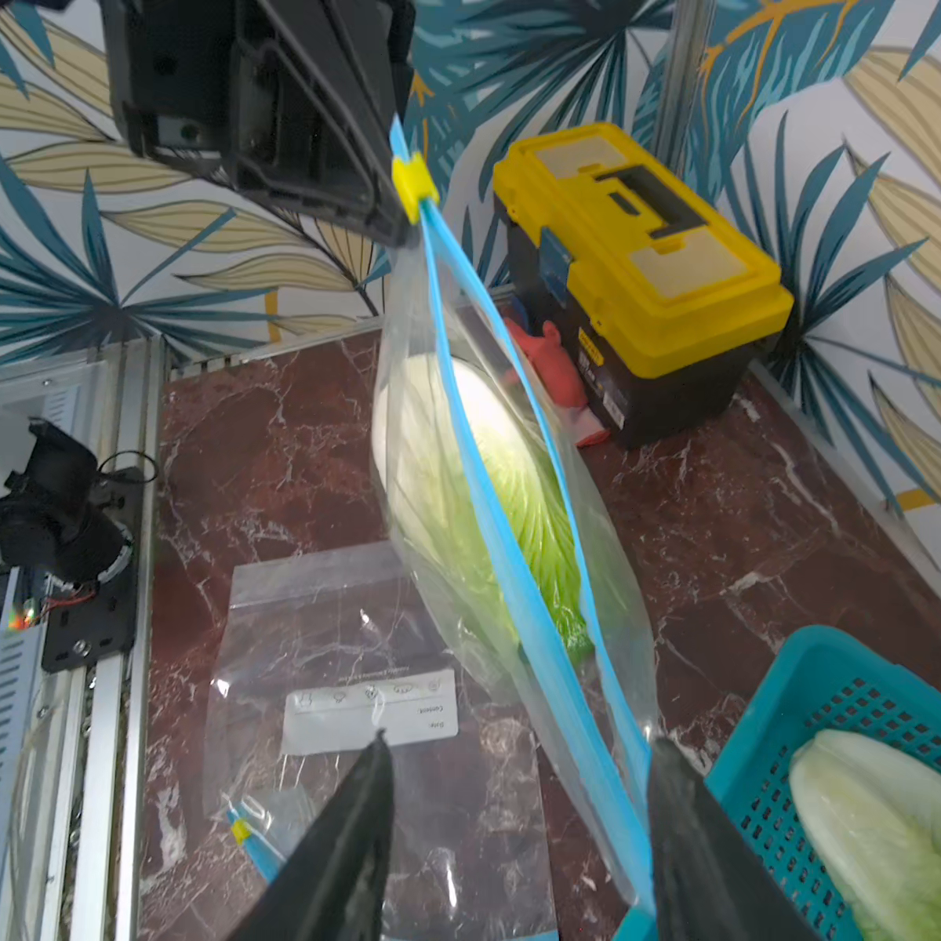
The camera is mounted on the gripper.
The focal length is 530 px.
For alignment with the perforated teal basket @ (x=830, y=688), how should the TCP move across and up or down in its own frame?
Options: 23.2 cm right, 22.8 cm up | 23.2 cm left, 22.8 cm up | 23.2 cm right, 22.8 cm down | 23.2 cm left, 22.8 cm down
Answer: 23.2 cm right, 22.8 cm down
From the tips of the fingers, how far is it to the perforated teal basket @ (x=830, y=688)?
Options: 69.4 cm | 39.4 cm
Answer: 39.4 cm
